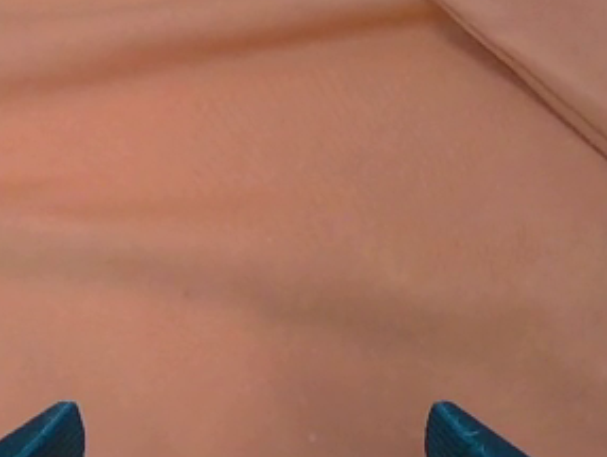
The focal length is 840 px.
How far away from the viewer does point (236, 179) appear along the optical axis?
256mm

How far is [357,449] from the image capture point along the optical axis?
0.23 meters

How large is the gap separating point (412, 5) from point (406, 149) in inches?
1.80

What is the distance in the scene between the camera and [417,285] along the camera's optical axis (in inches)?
9.42

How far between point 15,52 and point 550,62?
169 millimetres

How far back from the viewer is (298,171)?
9.99 inches

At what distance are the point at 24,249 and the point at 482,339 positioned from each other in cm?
14.2

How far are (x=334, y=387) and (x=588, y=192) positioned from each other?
9.0 cm

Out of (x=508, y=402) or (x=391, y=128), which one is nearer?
(x=508, y=402)

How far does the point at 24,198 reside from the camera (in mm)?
263

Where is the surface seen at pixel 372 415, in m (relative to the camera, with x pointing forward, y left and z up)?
(0.230, -0.019, -0.052)

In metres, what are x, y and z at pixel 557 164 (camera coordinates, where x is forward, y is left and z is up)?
(0.244, -0.072, 0.018)

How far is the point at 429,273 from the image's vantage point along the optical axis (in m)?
0.24

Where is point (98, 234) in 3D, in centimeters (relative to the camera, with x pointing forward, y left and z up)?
(25.6, 6.3, -0.2)

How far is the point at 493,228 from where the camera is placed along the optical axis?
0.790 feet

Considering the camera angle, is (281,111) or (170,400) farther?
(281,111)

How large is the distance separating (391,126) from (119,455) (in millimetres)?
126

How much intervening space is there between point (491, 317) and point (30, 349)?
137 mm

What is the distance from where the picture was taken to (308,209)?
0.25 metres

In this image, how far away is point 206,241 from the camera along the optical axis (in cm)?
25.1
